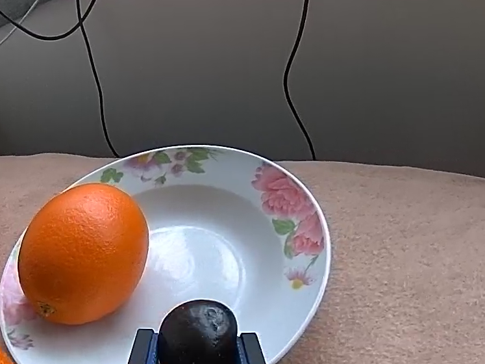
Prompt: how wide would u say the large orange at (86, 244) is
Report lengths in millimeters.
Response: Somewhere near 61 mm.

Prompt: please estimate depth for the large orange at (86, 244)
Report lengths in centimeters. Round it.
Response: 17 cm or so.

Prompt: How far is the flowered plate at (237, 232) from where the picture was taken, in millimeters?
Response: Roughly 229 mm from the viewpoint.

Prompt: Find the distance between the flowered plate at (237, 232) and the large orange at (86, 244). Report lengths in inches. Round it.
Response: Just about 4 in.

